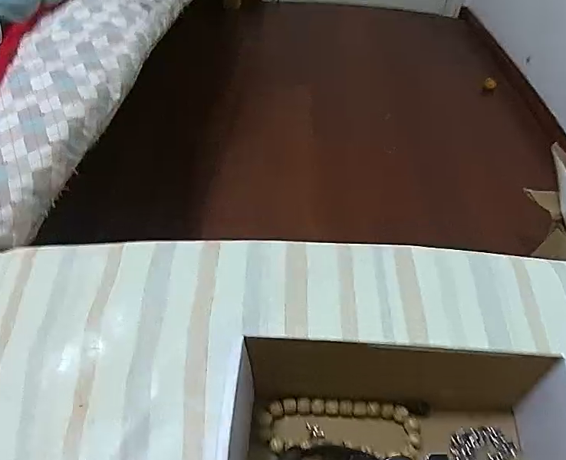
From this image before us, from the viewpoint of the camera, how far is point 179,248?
359mm

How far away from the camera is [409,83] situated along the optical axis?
1514 millimetres

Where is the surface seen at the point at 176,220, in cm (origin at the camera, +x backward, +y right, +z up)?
(-102.8, -23.7, 2.9)

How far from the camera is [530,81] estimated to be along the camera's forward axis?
4.766ft

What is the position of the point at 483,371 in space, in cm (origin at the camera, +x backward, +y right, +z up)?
(-22.8, 10.7, -7.5)

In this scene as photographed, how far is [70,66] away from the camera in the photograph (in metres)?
0.584

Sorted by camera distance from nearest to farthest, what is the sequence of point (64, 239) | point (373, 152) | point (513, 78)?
point (64, 239), point (373, 152), point (513, 78)

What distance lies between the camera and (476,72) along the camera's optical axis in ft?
5.379

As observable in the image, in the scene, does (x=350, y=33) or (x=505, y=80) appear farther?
(x=350, y=33)

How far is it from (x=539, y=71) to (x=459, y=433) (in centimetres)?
152.2

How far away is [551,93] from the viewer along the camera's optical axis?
131.6cm

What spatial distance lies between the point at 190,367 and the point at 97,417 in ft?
0.228

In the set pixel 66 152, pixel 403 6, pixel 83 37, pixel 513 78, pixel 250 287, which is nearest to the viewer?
pixel 250 287

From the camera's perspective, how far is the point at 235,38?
1.739 meters

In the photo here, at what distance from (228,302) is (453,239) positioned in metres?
0.798

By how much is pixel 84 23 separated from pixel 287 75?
0.923 m

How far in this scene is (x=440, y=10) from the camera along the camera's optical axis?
2080mm

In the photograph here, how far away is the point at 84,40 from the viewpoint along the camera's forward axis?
2.078ft

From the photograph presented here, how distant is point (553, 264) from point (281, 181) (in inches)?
32.10

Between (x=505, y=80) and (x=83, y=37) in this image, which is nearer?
(x=83, y=37)

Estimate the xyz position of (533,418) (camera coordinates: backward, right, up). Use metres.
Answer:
(-0.230, 0.145, -0.107)

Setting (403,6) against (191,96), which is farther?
(403,6)

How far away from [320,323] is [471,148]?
111.7cm
